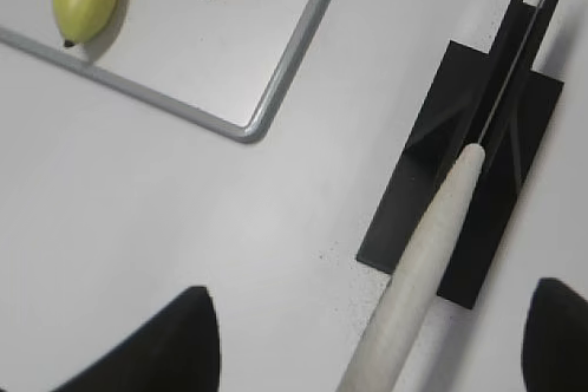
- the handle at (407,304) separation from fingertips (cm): 9
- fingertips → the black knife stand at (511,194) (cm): 25
